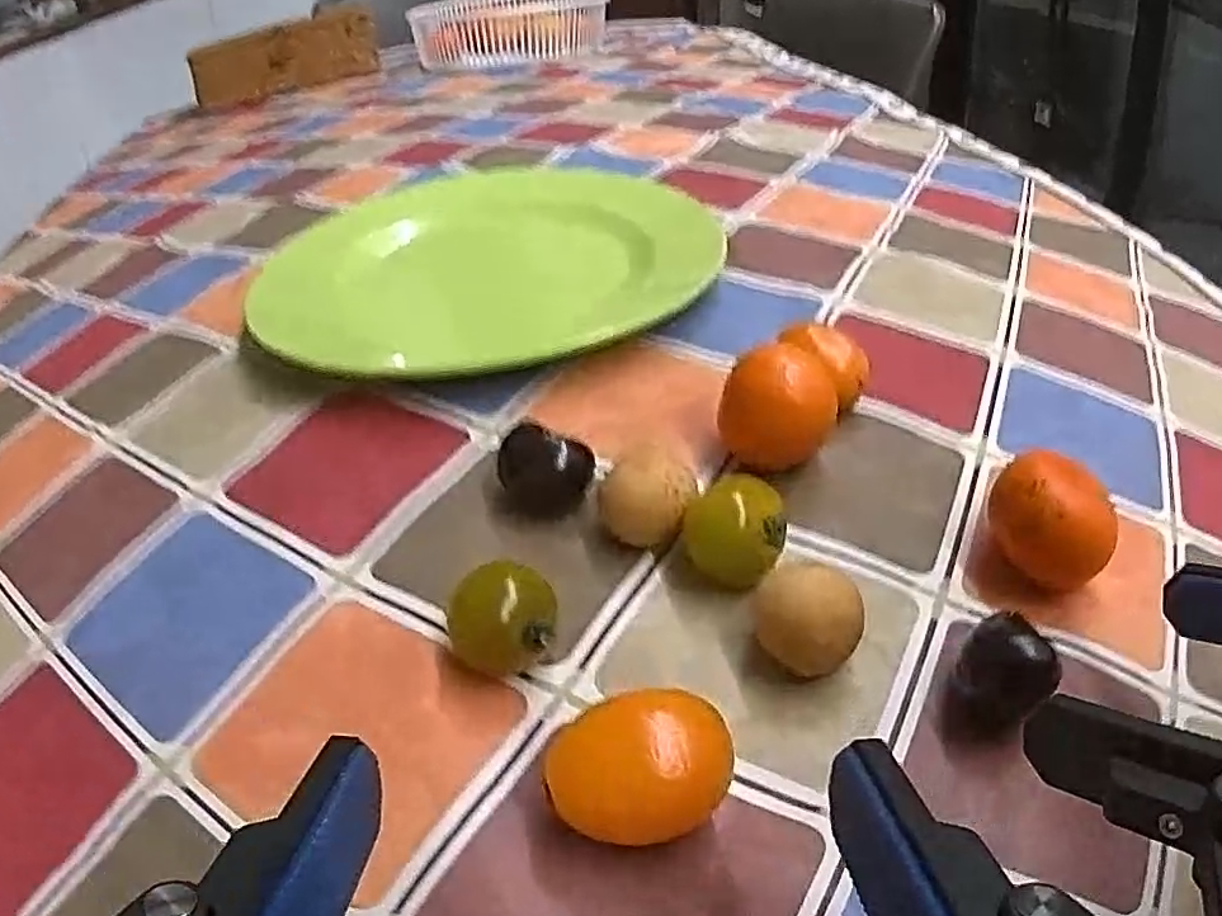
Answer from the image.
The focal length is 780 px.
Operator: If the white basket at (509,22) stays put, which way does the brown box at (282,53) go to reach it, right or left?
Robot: right
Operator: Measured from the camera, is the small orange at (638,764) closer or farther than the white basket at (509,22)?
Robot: closer
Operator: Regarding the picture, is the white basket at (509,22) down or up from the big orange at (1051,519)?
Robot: up
